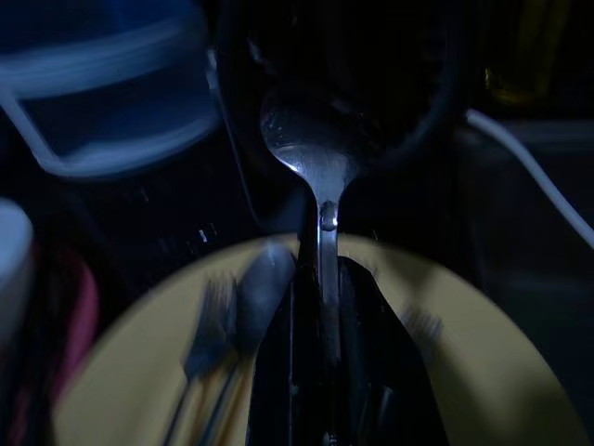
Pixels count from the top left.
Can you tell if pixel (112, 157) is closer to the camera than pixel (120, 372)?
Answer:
nope
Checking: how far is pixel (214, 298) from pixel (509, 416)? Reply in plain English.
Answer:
~14.4 cm
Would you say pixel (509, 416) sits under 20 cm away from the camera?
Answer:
yep
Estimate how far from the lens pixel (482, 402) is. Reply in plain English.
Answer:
Around 15.3 cm.
